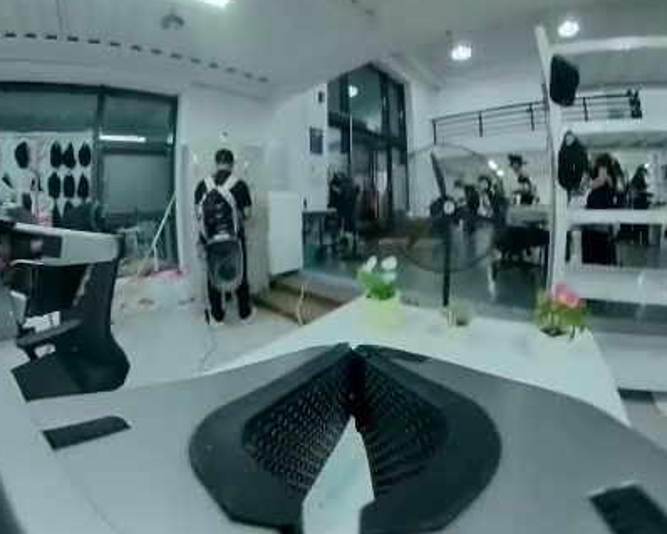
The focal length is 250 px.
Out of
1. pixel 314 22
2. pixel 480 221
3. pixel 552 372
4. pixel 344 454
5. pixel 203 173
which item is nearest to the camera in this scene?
pixel 344 454

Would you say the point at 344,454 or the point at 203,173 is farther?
the point at 203,173

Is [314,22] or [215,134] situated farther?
[215,134]

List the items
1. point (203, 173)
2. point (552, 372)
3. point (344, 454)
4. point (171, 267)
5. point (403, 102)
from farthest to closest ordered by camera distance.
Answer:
point (403, 102)
point (171, 267)
point (203, 173)
point (552, 372)
point (344, 454)

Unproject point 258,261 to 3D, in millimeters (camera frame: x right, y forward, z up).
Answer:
(-886, 2983, 46)

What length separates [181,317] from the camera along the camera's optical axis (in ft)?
7.953

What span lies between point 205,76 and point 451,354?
3.531 m

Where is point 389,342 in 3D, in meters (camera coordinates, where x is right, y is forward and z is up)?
(0.131, 0.596, -0.182)

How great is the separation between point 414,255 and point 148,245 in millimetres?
2883

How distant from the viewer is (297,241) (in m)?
3.317

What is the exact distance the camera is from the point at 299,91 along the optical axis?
2711mm

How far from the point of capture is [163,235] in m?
2.754

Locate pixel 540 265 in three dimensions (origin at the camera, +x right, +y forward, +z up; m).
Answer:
(2.271, 2.307, -0.062)

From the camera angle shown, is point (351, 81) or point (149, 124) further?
point (351, 81)

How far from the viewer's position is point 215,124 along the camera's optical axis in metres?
2.668

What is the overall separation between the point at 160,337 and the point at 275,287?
1414 millimetres

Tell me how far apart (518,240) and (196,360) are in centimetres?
307.0

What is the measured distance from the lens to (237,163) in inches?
101.53

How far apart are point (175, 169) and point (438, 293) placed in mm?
3221

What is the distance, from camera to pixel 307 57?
2.315 metres

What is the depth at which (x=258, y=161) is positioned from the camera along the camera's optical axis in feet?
9.093

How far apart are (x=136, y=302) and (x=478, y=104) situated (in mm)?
8078

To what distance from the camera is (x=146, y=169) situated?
8.169 ft
